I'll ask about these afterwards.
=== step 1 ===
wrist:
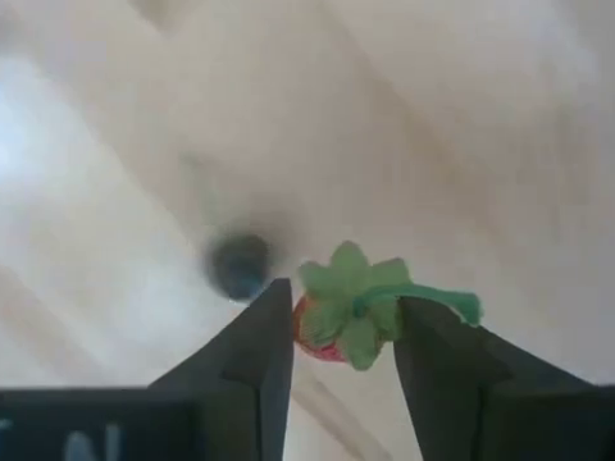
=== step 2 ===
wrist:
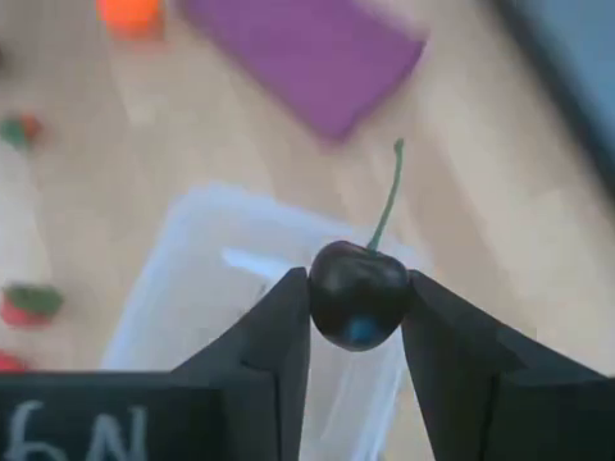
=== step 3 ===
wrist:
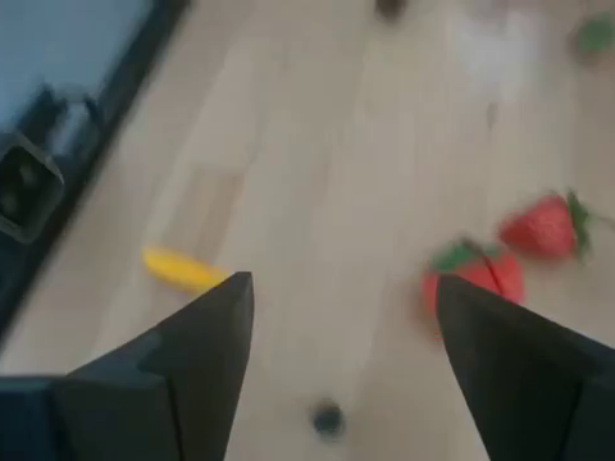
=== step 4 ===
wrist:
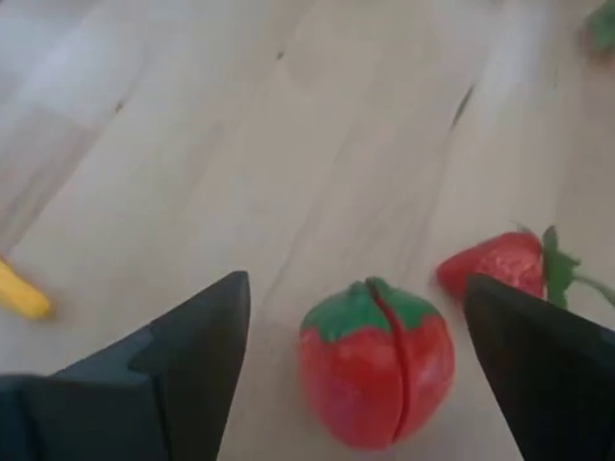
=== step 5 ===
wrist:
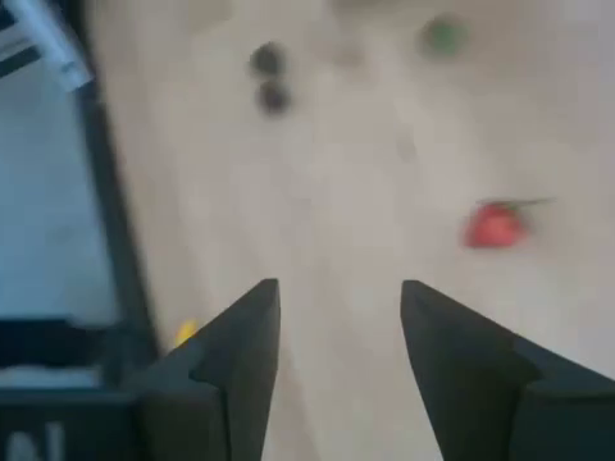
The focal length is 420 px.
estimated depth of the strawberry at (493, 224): 28 cm
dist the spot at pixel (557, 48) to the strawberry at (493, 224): 15 cm
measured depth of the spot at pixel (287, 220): 34 cm
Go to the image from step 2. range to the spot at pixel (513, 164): 35 cm
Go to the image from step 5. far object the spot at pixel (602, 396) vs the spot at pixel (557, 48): The spot at pixel (557, 48)
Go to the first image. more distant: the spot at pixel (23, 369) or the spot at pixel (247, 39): The spot at pixel (23, 369)
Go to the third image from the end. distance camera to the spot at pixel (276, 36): 32 cm
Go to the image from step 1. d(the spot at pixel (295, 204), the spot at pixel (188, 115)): 5 cm
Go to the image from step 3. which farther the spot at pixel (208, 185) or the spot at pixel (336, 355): The spot at pixel (208, 185)
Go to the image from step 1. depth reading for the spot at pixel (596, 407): 4 cm
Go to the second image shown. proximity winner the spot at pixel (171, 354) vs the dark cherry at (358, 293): The dark cherry at (358, 293)
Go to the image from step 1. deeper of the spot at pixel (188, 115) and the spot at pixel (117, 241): The spot at pixel (117, 241)
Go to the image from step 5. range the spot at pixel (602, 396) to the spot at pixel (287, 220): 30 cm
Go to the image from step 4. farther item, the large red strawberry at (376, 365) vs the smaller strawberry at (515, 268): The smaller strawberry
